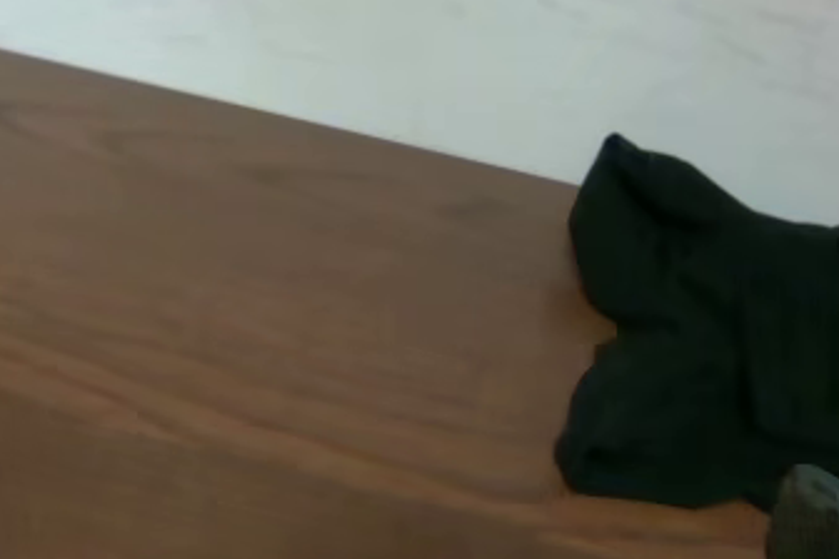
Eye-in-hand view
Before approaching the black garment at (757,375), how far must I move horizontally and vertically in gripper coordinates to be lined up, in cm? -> 18.4 cm to the right and 15.3 cm down
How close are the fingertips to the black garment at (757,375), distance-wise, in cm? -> 34.8 cm
